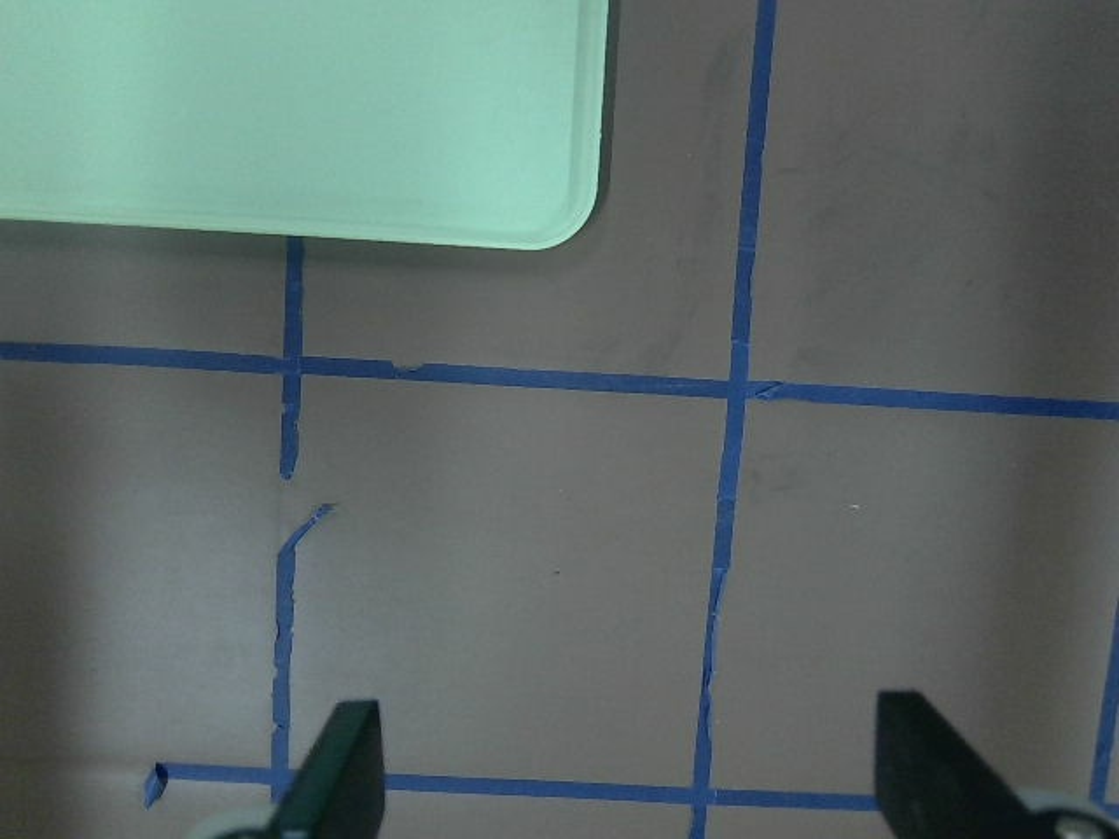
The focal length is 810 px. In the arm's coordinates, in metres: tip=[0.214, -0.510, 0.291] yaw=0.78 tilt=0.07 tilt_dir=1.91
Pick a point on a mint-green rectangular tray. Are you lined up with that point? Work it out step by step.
Mint-green rectangular tray: at (296, 107)
Going straight down, the gripper lands at: (574, 505)
Gap right in the image ≈ -0.139 m
Gap up in the image ≈ 0.214 m
Image right, in the arm's axes = (cos(yaw), sin(yaw)) = (cos(0.78), sin(0.78)) = (0.711, 0.703)
Image up, in the arm's axes = (-sin(yaw), cos(yaw)) = (-0.703, 0.711)
Move = gap right · image right + gap up · image up = -0.139 · (0.711, 0.703) + 0.214 · (-0.703, 0.711) = (-0.249, 0.054) m
Goal = tip + move = (0.214, -0.510) + (-0.249, 0.054) = (-0.035, -0.456) m
Length of the move = √((-0.249)² + 0.054²) = 0.255 m
Lined up (within 0.02 m)? 0.255 ≥ 0.02, so no
